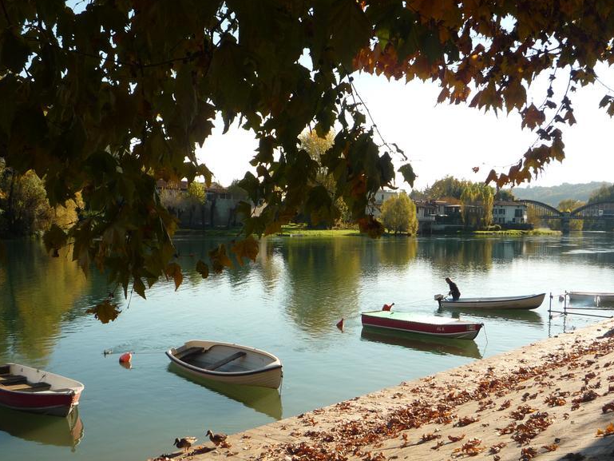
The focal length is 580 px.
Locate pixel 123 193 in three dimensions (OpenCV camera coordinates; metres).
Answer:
(-0.96, -0.19, 3.07)

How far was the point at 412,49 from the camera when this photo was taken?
3.06 meters

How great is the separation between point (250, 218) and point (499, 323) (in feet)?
80.4

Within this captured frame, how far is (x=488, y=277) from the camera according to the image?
149 ft

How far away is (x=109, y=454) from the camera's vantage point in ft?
39.1

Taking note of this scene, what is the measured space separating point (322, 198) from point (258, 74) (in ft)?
2.52

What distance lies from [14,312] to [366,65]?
25.8 m

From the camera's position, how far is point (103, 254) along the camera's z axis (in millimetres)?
3478

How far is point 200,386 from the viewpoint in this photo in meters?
16.6

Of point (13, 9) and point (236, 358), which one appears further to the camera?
point (236, 358)

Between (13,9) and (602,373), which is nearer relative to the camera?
(13,9)

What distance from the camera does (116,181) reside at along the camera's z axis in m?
3.15

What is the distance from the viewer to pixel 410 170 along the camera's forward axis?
10.6ft

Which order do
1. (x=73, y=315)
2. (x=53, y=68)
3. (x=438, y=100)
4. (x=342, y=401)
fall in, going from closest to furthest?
(x=53, y=68), (x=438, y=100), (x=342, y=401), (x=73, y=315)

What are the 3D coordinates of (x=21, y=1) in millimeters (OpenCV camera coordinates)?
(-1331, -1062, 2792)

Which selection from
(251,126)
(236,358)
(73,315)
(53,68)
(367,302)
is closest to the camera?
(53,68)

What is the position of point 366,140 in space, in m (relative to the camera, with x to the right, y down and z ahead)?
(0.31, -0.48, 3.06)

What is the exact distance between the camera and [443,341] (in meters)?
22.3

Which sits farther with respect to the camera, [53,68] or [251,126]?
[251,126]

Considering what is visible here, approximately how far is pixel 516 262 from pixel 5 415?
177 ft

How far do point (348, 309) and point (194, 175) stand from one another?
2501 cm

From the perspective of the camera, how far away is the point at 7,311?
26960 millimetres

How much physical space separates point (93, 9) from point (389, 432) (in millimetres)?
8247
